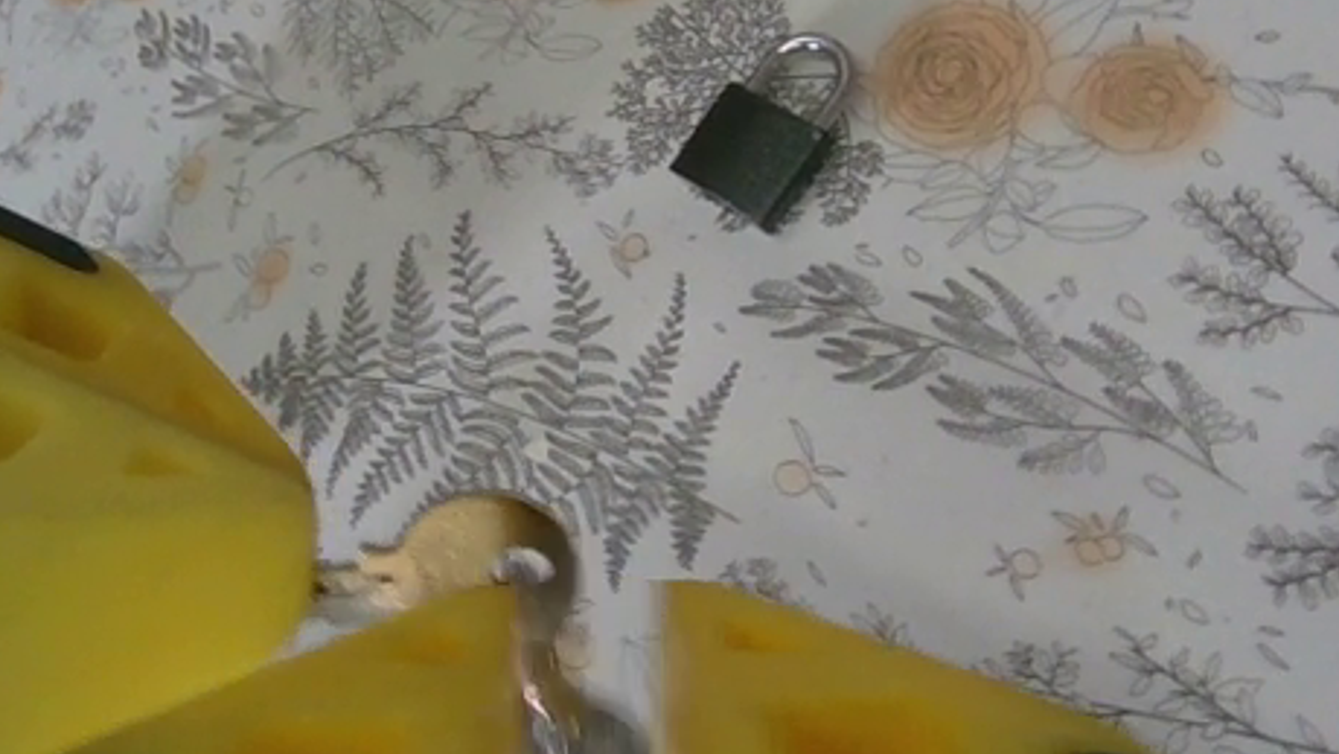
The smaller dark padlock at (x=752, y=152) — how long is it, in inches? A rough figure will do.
I'd say 2 inches.
